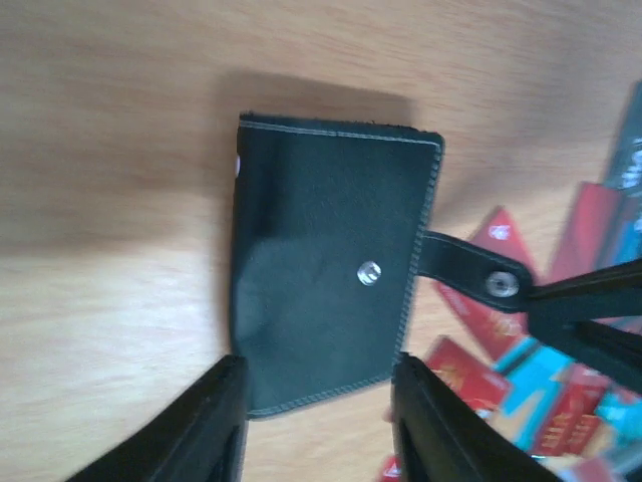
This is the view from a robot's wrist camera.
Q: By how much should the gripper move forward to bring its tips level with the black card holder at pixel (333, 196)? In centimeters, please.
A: 5.2cm.
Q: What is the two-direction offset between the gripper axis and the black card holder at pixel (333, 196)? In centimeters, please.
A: Right 0.4cm; up 2.8cm.
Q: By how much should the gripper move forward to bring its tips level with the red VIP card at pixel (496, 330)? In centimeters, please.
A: 10.6cm.
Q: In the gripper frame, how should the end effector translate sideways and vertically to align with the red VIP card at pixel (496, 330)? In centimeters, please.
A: Right 9.8cm; down 7.1cm.
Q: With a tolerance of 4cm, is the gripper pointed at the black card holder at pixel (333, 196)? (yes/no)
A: Yes.
